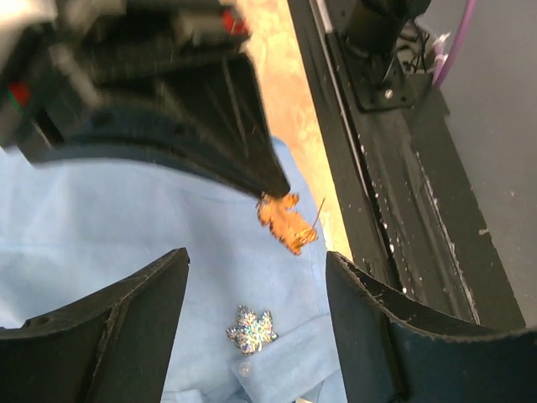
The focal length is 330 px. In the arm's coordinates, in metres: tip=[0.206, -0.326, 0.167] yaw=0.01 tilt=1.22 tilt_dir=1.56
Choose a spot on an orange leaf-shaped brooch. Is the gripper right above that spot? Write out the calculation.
Orange leaf-shaped brooch: at (289, 228)
Spot straight below the gripper: (249, 295)
Offset right in the image ≈ 0.018 m
Offset up in the image ≈ 0.020 m
Image right, in the arm's axes = (cos(yaw), sin(yaw)) = (cos(0.01), sin(0.01)) = (1.000, 0.010)
Image up, in the arm's axes = (-sin(yaw), cos(yaw)) = (-0.010, 1.000)
Move = offset right × image right + offset up × image up = 0.018 × (1.000, 0.010) + 0.020 × (-0.010, 1.000) = (0.018, 0.020) m
Target = tip + move = (0.206, -0.326) + (0.018, 0.020) = (0.224, -0.306) m
Distance to move = √(0.018² + 0.020²) = 0.027 m
Lined up (within 0.02 m)? 0.027 ≥ 0.02, so no
